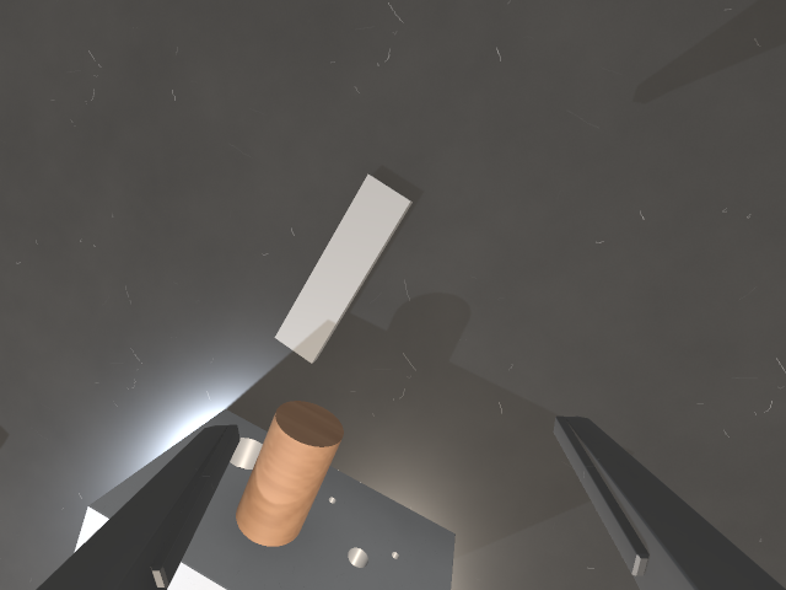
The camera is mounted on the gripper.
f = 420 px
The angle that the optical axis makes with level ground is 75°.
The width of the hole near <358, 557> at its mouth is 1.1 centimeters.
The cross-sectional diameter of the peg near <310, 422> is 3.5 centimeters.
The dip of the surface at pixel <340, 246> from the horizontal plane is 0°.
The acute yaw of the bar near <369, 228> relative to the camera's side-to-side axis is 58°.
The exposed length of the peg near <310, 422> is 6.0 centimeters.
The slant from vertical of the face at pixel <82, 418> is 90°.
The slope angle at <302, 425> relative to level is 90°.
